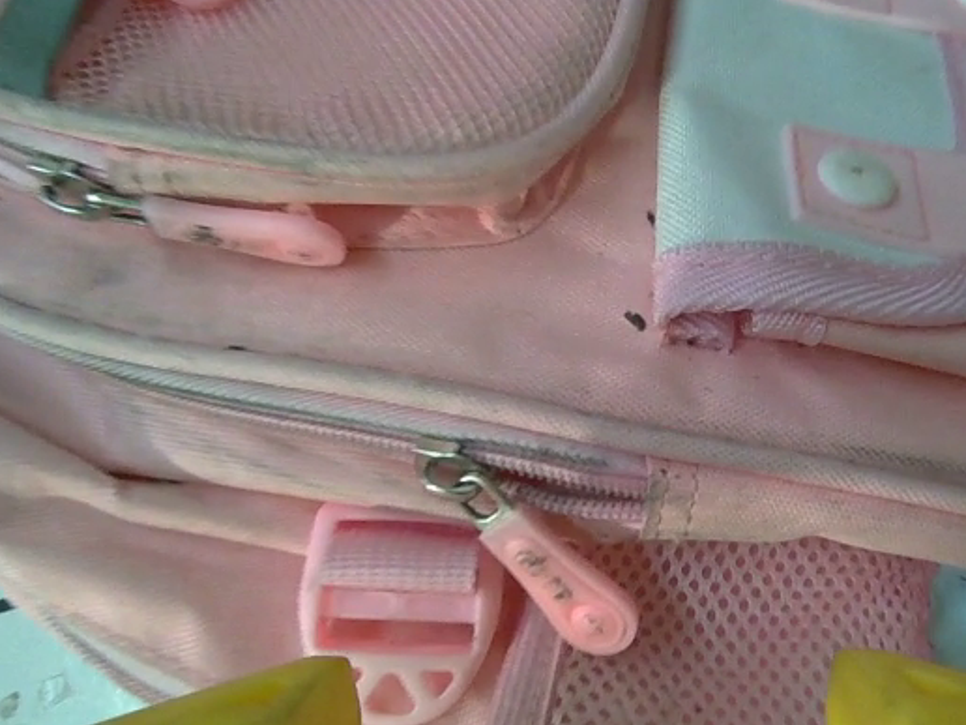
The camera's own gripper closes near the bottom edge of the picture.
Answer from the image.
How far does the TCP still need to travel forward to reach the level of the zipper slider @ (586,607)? 23 mm
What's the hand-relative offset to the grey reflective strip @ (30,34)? Left by 87 mm, then up by 75 mm, then forward by 61 mm
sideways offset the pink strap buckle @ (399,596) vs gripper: Left by 30 mm
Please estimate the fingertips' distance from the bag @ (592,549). 36 mm
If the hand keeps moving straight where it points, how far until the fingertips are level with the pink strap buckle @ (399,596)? 26 mm
